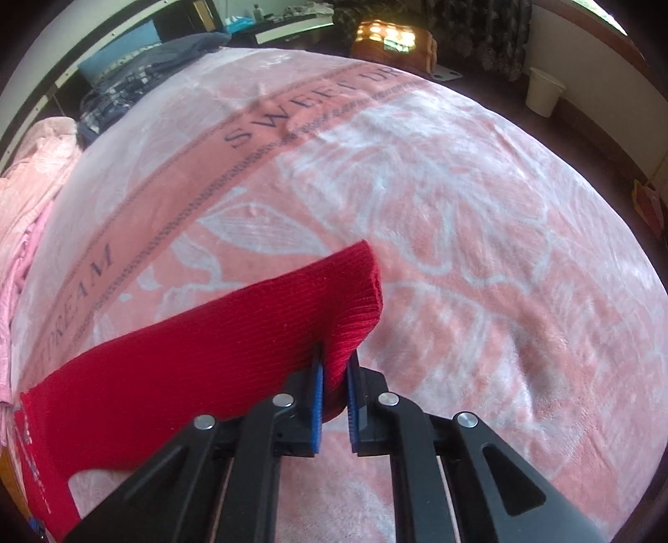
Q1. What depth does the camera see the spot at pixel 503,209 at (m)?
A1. 0.153 m.

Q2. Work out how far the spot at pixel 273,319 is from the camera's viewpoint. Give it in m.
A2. 0.123 m.

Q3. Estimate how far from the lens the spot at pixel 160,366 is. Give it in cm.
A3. 12.0 cm.

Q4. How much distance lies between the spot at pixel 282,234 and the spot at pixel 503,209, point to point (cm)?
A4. 16.1 cm.

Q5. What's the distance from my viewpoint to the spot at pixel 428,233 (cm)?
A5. 15.2 cm.

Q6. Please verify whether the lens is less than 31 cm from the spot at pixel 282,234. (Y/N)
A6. Y.

